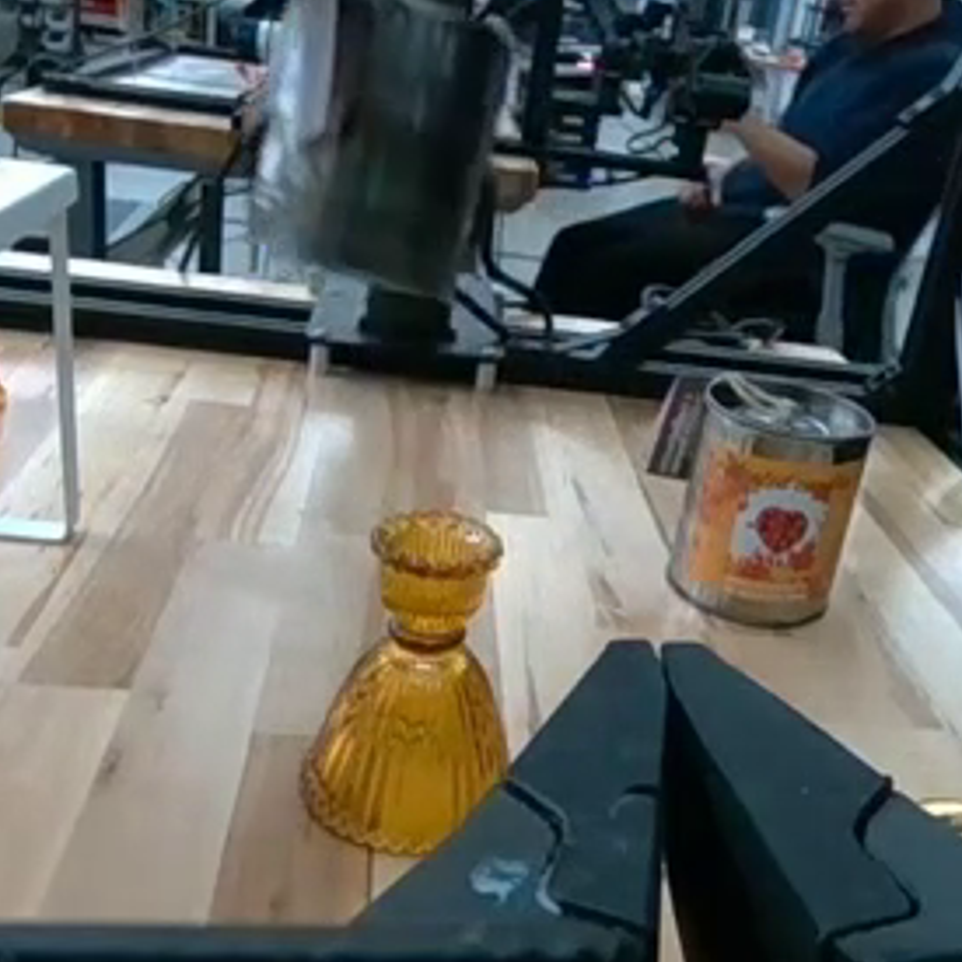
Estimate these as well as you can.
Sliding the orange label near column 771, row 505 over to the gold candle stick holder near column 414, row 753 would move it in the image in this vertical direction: down.
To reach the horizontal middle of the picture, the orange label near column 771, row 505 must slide left.
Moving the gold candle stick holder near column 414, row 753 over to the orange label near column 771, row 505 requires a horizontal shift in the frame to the right.
